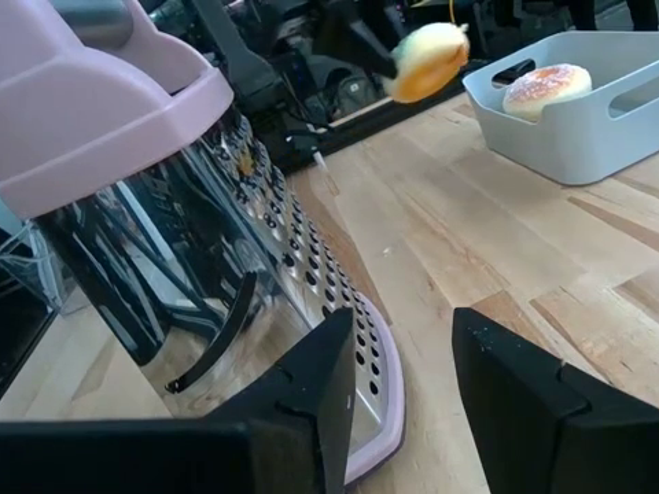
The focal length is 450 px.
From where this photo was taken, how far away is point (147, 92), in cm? 15.7 centimeters.
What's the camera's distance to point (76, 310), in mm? 634 millimeters.
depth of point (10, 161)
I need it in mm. 163 millimeters.
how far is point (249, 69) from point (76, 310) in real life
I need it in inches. 16.0 inches.
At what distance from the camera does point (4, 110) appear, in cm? 15.4 centimeters.
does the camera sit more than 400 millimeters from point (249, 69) Yes.
